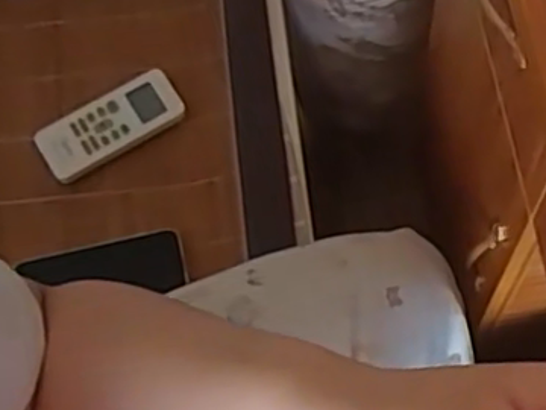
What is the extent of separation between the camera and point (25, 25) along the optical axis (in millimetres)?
888

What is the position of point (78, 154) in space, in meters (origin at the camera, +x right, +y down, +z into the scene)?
(-0.175, -0.046, 0.813)

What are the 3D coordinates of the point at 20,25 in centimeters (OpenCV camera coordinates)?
(-24.6, -17.6, 89.0)

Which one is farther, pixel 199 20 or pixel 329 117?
pixel 329 117

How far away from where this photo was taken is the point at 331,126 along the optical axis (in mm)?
1181

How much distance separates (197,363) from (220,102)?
0.50 metres

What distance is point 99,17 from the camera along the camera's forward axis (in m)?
0.88

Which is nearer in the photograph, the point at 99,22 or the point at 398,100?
the point at 99,22

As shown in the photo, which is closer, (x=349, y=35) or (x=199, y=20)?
(x=199, y=20)

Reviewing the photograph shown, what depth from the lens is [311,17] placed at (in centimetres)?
93.6

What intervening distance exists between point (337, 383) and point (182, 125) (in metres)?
0.55

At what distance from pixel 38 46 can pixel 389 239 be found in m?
0.41

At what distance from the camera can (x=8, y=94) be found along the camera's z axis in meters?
0.86

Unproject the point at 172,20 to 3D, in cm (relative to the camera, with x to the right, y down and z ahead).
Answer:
(-9.7, -17.8, 86.6)

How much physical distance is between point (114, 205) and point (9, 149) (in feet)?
0.37

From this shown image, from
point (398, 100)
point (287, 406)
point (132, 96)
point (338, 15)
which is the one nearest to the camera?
point (287, 406)

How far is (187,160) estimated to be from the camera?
803mm

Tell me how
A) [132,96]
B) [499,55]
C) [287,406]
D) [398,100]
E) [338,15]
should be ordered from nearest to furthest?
[287,406] < [499,55] < [132,96] < [338,15] < [398,100]

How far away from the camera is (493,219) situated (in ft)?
2.28

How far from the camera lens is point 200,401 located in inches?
12.95

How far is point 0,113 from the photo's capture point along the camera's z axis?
0.85 metres

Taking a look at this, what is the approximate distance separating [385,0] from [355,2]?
3.2cm

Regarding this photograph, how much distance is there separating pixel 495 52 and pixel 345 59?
1.375 feet
